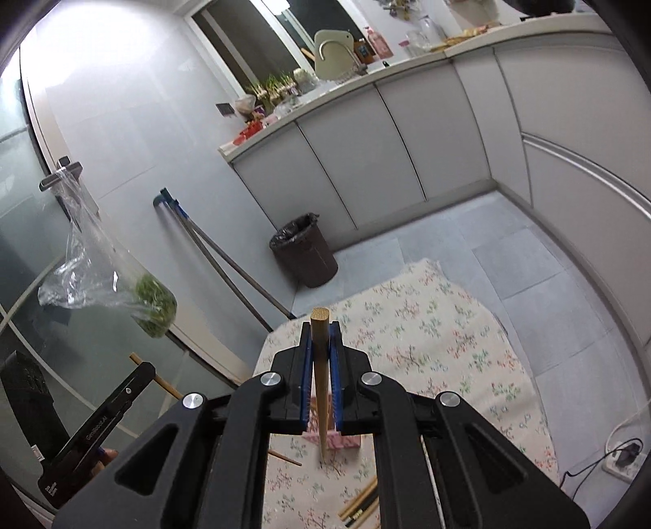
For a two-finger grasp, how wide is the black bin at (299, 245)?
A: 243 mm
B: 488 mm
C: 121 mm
A: 243 mm

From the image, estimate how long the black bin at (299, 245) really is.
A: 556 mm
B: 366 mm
B: 366 mm

